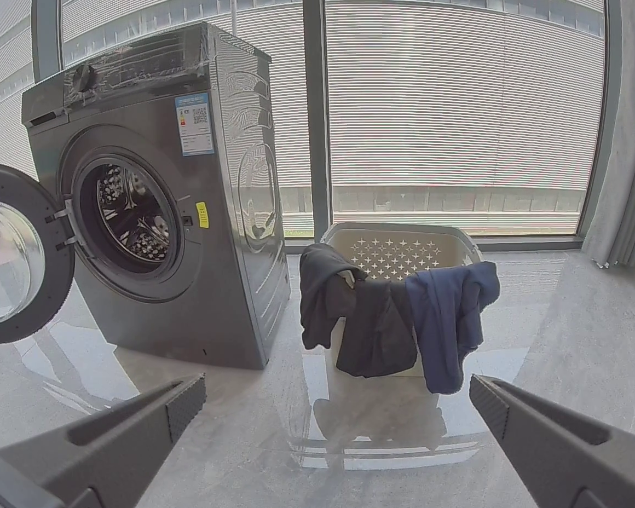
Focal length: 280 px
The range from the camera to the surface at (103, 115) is 18 inches.
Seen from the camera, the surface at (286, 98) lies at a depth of 43 inches.
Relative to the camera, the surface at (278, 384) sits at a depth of 29 inches.
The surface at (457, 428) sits 22 inches from the camera.
